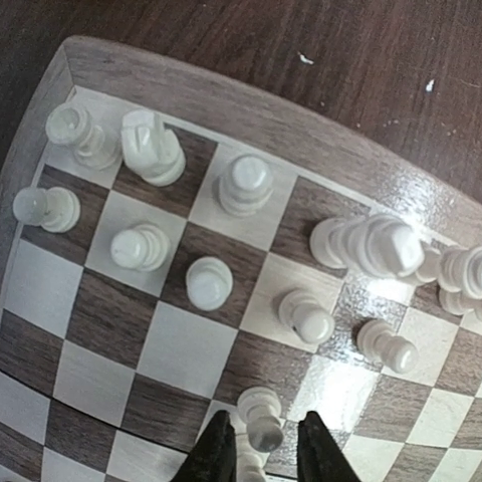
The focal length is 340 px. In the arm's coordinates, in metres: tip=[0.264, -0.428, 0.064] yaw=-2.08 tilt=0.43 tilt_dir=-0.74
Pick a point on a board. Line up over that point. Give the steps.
Board: pixel (333, 161)
Spot straight below the gripper: (266, 424)
Error right in the image ≈ 0.028 m
Error up in the image ≈ 0.087 m
Image right, in the arm's axes = (cos(yaw), sin(yaw)) = (cos(-2.08), sin(-2.08)) = (-0.487, -0.873)
Image up, in the arm's axes = (-sin(yaw), cos(yaw)) = (0.873, -0.487)
Move = error right * image right + error up * image up = 0.028 * (-0.487, -0.873) + 0.087 * (0.873, -0.487) = (0.062, -0.067) m
Target = tip + move = (0.264, -0.428) + (0.062, -0.067) = (0.326, -0.495) m
Length of the move = sqrt(0.062^2 + (-0.067)^2) = 0.091 m
Lined up before moving (within 0.02 m)? 0.091 >= 0.02, so no
